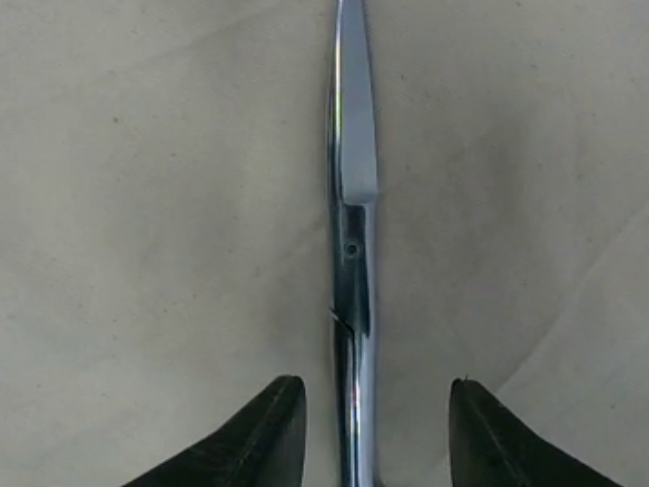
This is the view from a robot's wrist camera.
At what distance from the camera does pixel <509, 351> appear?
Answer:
approx. 170mm
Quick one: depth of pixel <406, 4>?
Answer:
approx. 144mm
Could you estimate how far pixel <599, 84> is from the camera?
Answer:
approx. 148mm
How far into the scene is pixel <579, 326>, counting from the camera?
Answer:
approx. 167mm
